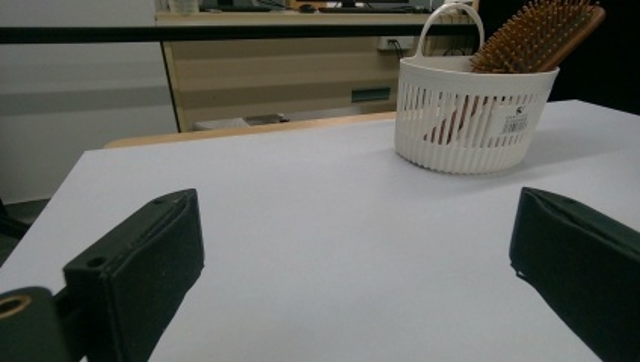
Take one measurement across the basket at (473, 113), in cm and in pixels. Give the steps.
Real size ≈ 15.3 cm
Edges: (400, 67), (530, 140)
Apparent size = √((530 - 400)² + (140 - 67)²) = 149 px
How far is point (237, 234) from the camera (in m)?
0.248
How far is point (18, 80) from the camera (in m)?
1.108
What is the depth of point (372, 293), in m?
0.198
